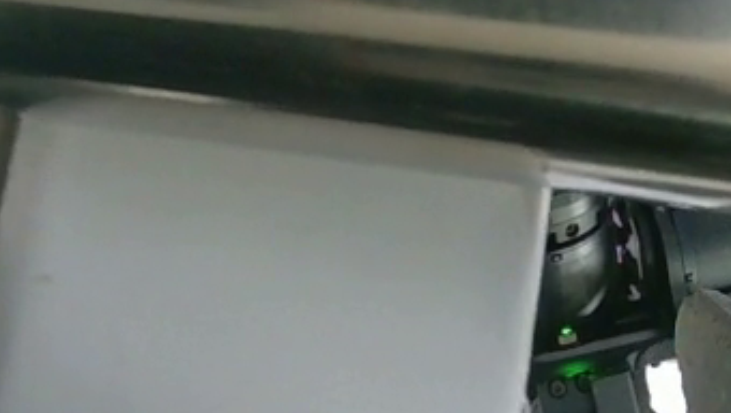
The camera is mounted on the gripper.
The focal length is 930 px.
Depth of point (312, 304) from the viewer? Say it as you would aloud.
three inches

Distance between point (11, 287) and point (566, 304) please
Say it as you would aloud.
twelve inches

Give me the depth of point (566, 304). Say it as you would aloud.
fourteen inches

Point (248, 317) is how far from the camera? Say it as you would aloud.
three inches

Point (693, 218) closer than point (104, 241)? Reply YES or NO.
NO

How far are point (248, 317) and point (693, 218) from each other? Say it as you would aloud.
twelve inches

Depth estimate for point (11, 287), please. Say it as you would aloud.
three inches

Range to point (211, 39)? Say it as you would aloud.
two inches

